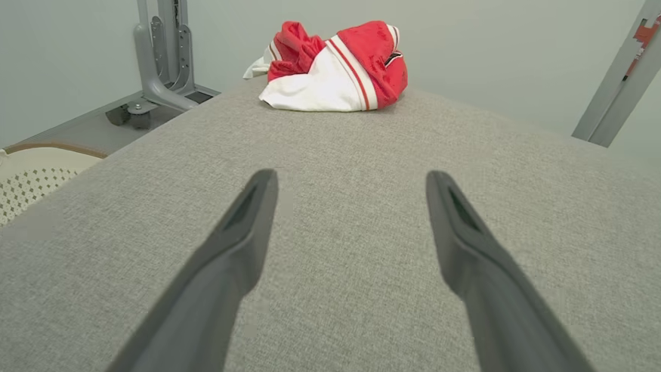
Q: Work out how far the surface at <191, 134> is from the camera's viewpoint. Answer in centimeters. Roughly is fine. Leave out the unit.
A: 35
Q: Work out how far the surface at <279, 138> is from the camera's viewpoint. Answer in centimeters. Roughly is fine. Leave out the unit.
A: 35
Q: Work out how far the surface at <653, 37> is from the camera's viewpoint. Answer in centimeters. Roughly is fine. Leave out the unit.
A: 60
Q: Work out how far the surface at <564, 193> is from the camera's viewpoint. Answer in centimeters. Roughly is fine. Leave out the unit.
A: 33
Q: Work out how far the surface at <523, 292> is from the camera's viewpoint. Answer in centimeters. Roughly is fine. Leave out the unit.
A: 7
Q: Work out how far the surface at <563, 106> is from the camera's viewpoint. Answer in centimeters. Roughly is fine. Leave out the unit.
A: 71
